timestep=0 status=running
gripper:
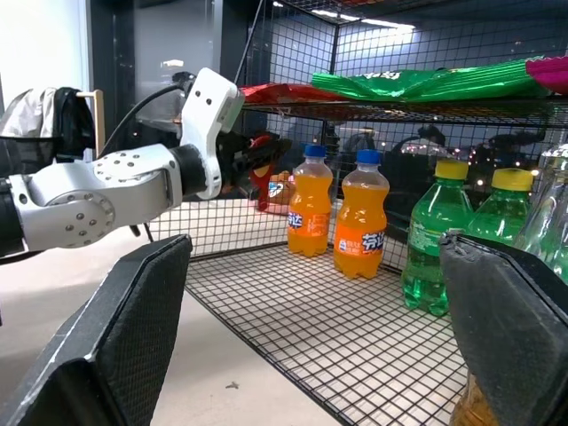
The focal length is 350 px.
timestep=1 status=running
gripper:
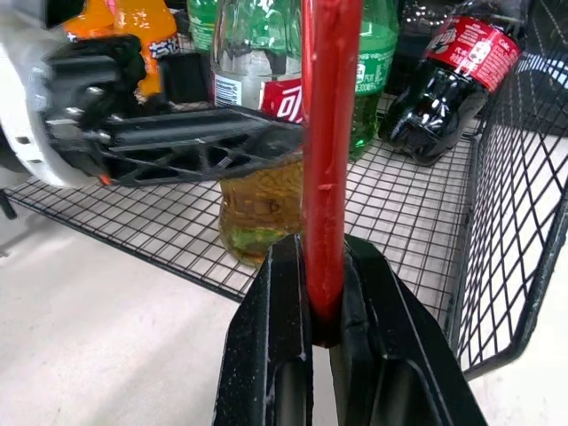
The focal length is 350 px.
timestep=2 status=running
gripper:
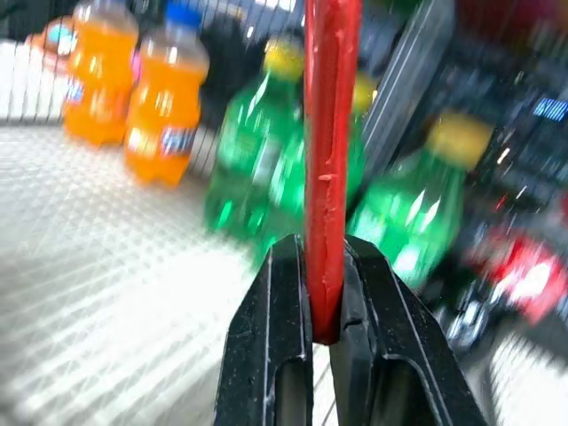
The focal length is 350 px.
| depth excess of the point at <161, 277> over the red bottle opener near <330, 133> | 7 in. |
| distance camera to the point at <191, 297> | 9 in. |
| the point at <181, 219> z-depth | 12 in. |
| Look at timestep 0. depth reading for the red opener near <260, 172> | 15 in. |
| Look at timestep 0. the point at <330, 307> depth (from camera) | 14 in. |
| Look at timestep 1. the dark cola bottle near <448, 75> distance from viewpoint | 10 in. |
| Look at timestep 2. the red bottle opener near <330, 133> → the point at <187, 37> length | 11 in. |
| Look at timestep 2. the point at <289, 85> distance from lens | 10 in. |
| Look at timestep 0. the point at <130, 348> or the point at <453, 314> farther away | The point at <453, 314>. |
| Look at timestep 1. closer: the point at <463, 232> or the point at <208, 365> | The point at <208, 365>. |
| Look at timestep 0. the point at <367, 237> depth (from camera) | 16 in. |
